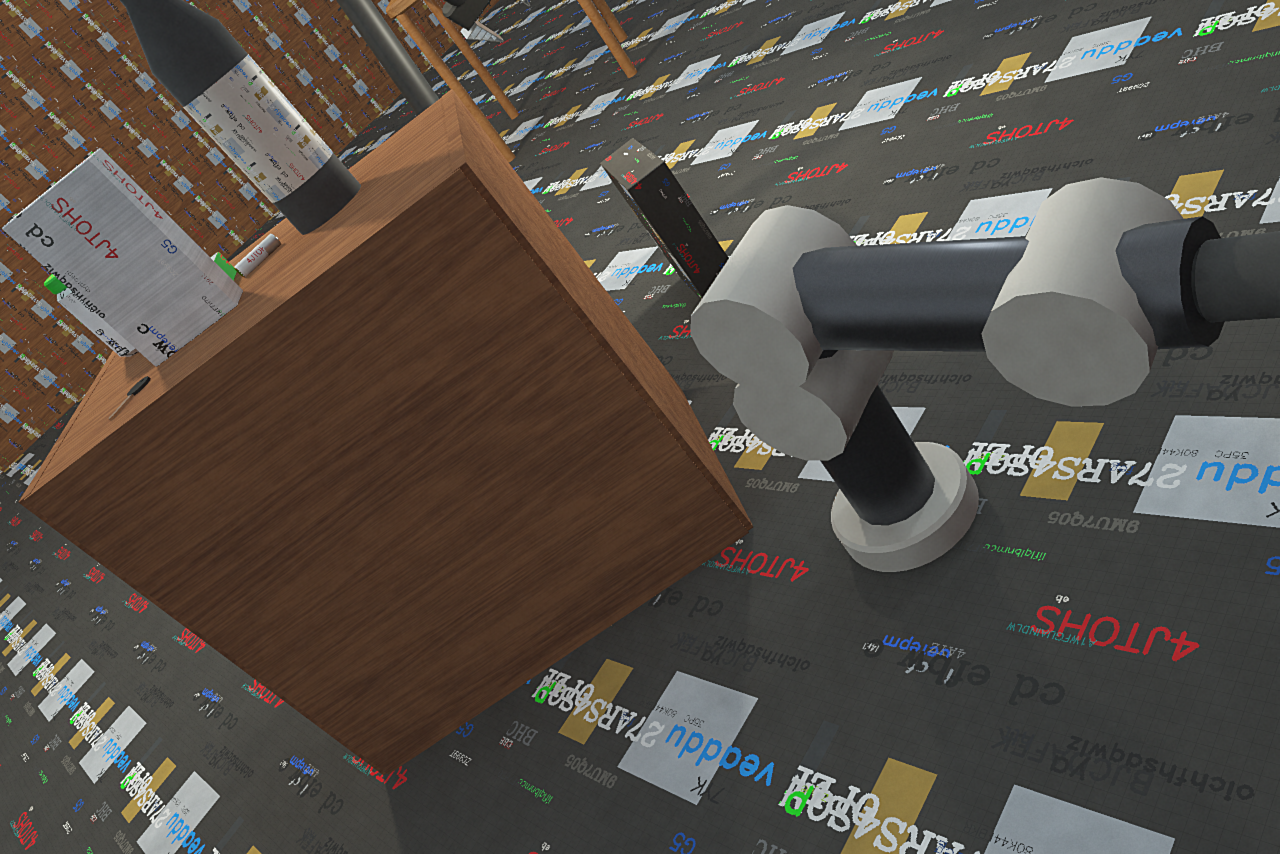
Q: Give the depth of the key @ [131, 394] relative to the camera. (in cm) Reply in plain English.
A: It's roughly 90.5cm from the lens.
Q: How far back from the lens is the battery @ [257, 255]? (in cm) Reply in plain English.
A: Depth: 99.7cm.
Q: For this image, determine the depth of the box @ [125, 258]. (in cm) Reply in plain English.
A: It's 88.6cm away.
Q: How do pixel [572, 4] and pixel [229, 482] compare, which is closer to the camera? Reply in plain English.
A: Pixel [229, 482], by the look of it.
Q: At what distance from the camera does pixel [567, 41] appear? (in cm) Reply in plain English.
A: Maybe 326.7cm.
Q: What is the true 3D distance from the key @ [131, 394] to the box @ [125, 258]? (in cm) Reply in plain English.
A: My estimate is 12.0cm.
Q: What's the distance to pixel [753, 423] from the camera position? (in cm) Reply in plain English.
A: About 83.1cm.
